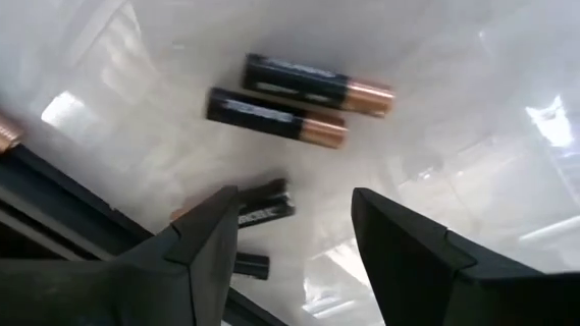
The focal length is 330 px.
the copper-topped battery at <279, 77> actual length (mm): 42
